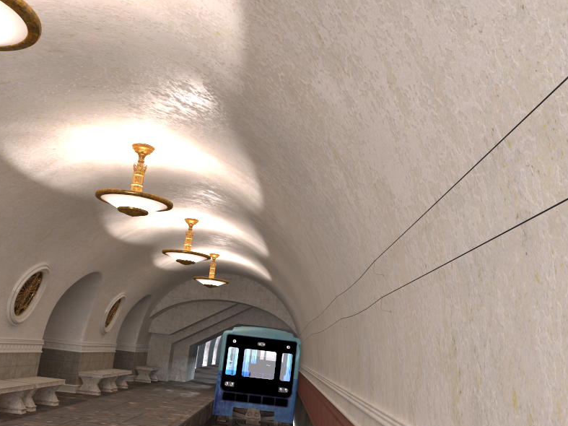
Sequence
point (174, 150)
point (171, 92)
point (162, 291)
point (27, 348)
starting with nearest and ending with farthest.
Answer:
point (171, 92), point (174, 150), point (27, 348), point (162, 291)

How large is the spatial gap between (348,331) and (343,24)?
13.5 ft

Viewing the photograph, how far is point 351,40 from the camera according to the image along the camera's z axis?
2.87 metres

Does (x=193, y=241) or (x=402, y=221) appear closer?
(x=402, y=221)

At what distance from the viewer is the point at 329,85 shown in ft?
11.6

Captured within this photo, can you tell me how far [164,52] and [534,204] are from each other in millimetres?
4310

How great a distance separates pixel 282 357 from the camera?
56.3 feet

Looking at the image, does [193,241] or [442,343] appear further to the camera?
[193,241]

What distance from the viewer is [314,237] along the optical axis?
710cm

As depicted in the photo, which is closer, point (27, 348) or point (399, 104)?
point (399, 104)

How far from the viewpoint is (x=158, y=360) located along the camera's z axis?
2361cm

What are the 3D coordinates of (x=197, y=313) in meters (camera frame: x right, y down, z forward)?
(-3.15, 3.67, 23.25)

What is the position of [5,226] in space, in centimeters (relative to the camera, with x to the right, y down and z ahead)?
(-415, 20, 957)

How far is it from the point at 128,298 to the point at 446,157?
1714 cm

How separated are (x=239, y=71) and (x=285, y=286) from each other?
37.7 ft

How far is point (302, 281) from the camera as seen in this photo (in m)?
11.1

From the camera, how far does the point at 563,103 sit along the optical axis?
4.81 ft

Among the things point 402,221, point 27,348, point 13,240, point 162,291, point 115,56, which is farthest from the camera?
point 162,291

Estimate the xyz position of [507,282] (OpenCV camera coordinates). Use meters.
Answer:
(0.69, 0.22, 1.97)

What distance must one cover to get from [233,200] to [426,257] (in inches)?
293

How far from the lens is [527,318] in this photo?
5.97 ft

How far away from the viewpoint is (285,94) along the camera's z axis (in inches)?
175

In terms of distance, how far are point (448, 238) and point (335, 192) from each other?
2311 millimetres
